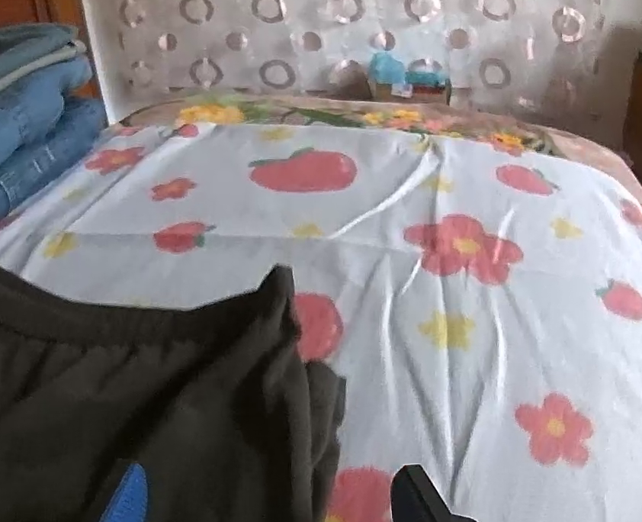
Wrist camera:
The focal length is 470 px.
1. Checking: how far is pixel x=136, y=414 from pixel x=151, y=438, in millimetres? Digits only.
19
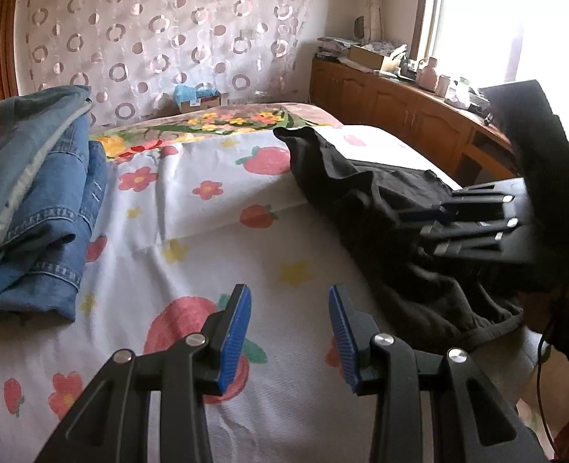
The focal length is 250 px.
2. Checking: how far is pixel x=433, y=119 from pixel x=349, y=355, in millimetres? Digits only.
1439
